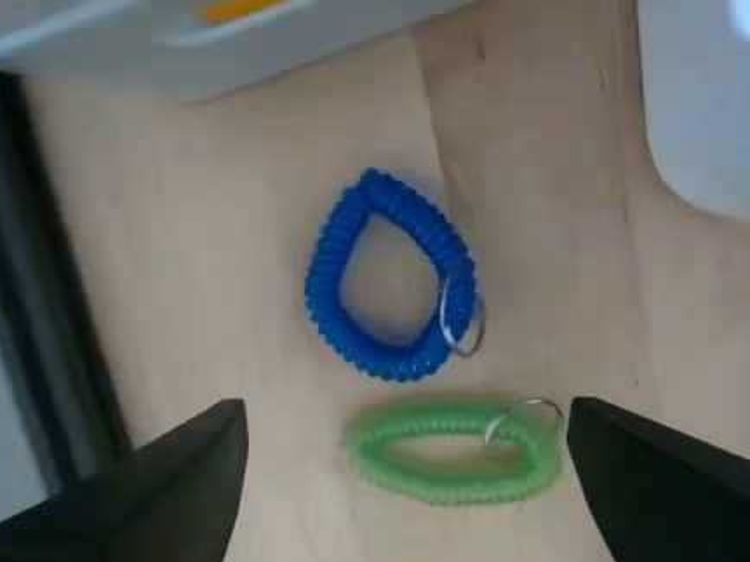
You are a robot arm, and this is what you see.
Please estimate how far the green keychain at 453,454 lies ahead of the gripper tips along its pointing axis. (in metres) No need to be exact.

0.04

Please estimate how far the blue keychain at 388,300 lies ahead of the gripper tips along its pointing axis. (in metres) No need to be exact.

0.05

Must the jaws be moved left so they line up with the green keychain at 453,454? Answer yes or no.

no

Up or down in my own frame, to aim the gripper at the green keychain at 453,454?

down

